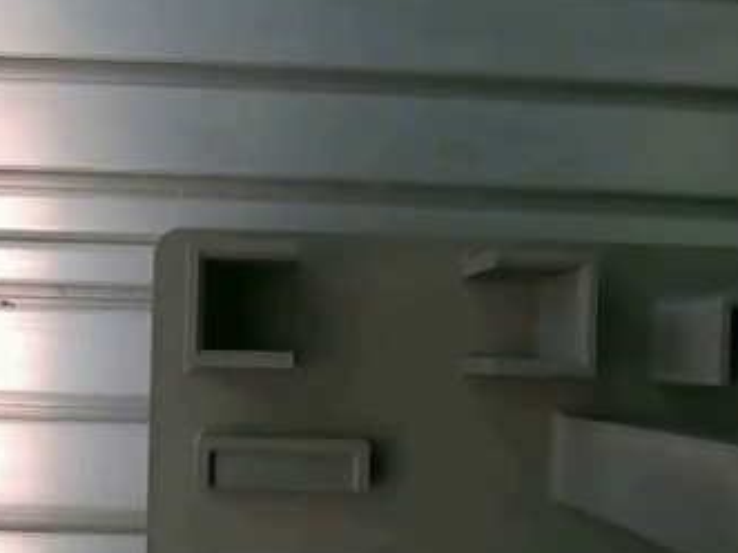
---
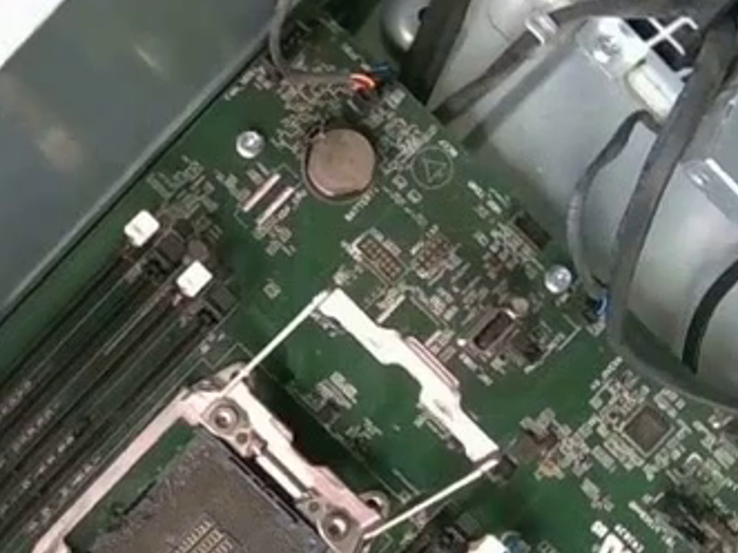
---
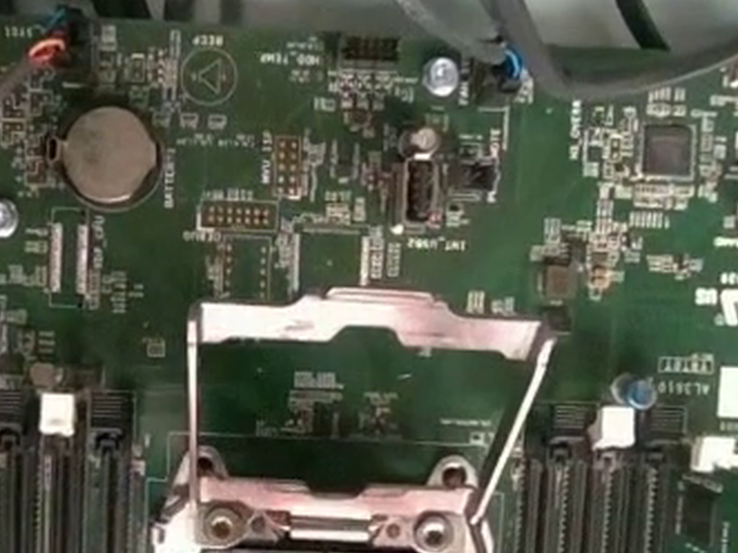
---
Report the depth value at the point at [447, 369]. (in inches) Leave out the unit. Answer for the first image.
12.3
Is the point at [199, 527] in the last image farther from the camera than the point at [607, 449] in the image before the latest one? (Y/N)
N.
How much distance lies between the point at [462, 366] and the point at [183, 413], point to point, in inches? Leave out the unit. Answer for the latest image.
2.5
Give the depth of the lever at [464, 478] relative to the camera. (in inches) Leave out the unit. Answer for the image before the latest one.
10.6
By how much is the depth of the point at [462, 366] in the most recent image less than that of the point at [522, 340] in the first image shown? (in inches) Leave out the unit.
4.5
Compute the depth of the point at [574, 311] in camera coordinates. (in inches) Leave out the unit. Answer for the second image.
10.9
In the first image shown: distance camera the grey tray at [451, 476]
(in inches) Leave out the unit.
12.2
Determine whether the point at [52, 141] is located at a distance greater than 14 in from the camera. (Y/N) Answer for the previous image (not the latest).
N.
